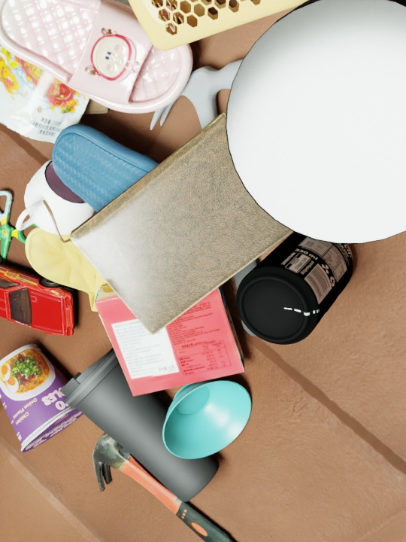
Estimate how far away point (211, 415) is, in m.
0.849
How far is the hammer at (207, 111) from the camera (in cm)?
77.5
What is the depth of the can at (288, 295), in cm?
69.4
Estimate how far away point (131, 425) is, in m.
0.870
